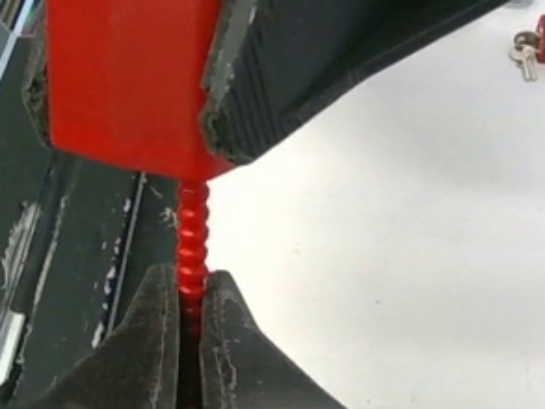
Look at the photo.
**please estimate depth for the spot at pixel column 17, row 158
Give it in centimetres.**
Roughly 48.4 centimetres.

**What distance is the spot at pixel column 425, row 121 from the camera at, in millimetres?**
The depth is 500 millimetres.

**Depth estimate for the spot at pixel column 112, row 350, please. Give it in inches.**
3.9 inches, roughly.

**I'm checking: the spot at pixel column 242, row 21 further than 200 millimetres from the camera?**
no

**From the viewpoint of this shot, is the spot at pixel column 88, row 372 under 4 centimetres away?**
no

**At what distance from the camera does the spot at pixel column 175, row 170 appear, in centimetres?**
It's roughly 10.8 centimetres from the lens.

